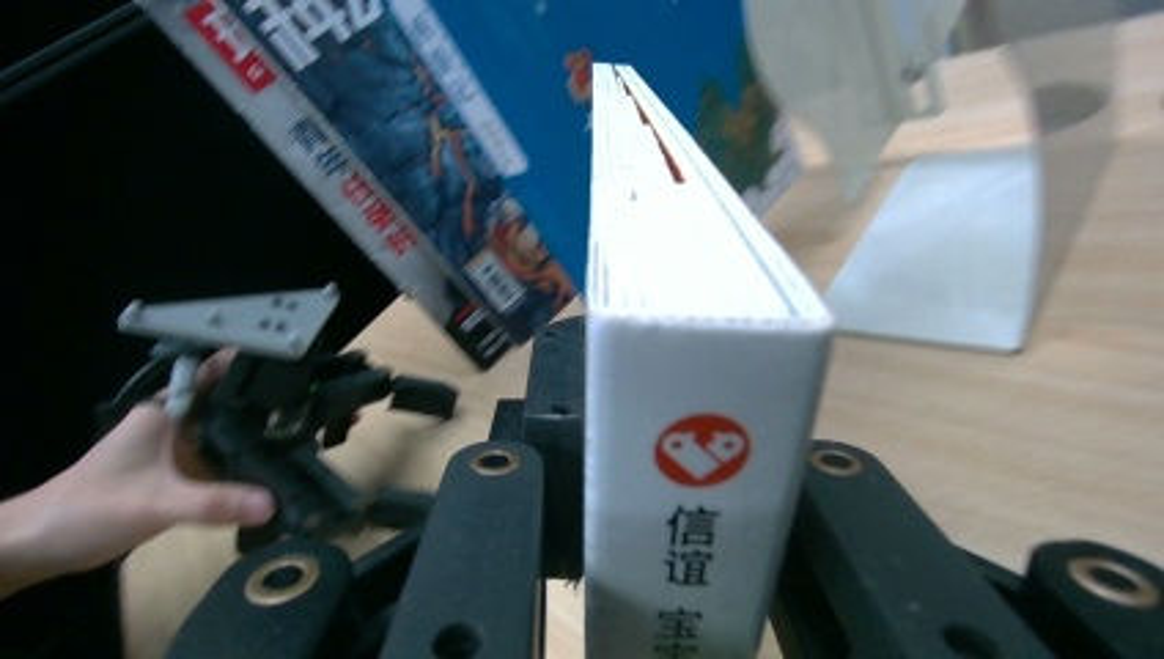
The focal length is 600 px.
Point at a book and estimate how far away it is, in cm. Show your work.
Location: (709, 319)
Edge pixels: (586, 361), (827, 361)
Size in the image = 827 - 586 = 241 px
True size ~ 1.9 cm
Depth = focal length * true size / size in the image = 600 * 1.9 / 241 = 4.7 cm
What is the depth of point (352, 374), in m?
0.35
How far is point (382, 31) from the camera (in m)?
0.35
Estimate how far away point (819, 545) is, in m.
0.06
